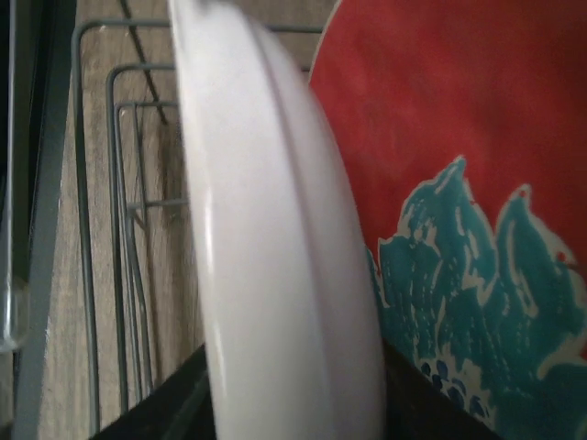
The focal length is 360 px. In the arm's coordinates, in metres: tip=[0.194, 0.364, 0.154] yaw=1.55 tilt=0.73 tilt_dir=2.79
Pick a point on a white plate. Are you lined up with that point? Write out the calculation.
White plate: at (292, 330)
Spot straight below the gripper: (297, 349)
Error right in the picture ≈ -0.013 m
Error up in the picture ≈ 0.008 m
Picture right, in the arm's axes = (cos(yaw), sin(yaw)) = (cos(1.55), sin(1.55)) = (0.021, 1.000)
Picture up, in the arm's axes = (-sin(yaw), cos(yaw)) = (-1.000, 0.021)
Move = error right * picture right + error up * picture up = -0.013 * (0.021, 1.000) + 0.008 * (-1.000, 0.021) = (-0.008, -0.013) m
New position = tip + move = (0.194, 0.364) + (-0.008, -0.013) = (0.186, 0.351) m
Distance to move = sqrt((-0.008)^2 + (-0.013)^2) = 0.015 m
Lined up (within 0.02 m)? 0.015 < 0.02, so yes
